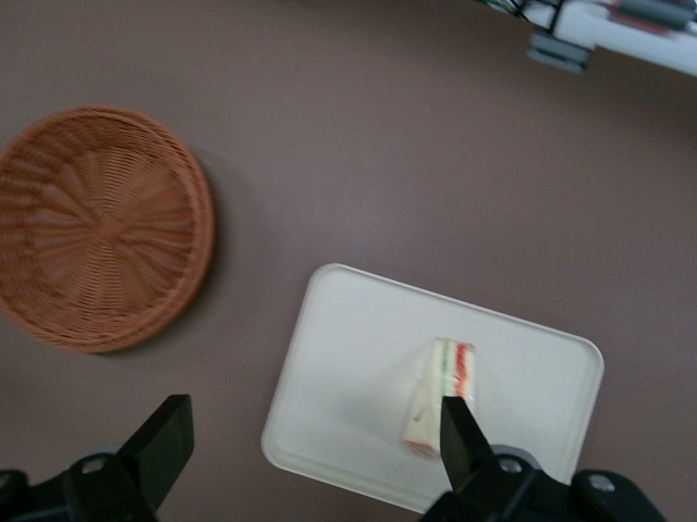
Input: Tell me if pixel (248, 77) is beyond 98 cm from the camera. (Y/N)
Output: N
Input: For this image, is the tray at pixel (349, 359) less than 20 cm away from the camera? (Y/N)
Output: N
Input: Roughly how much farther back than pixel (469, 430) is pixel (445, 298)?
Output: 41.3 cm
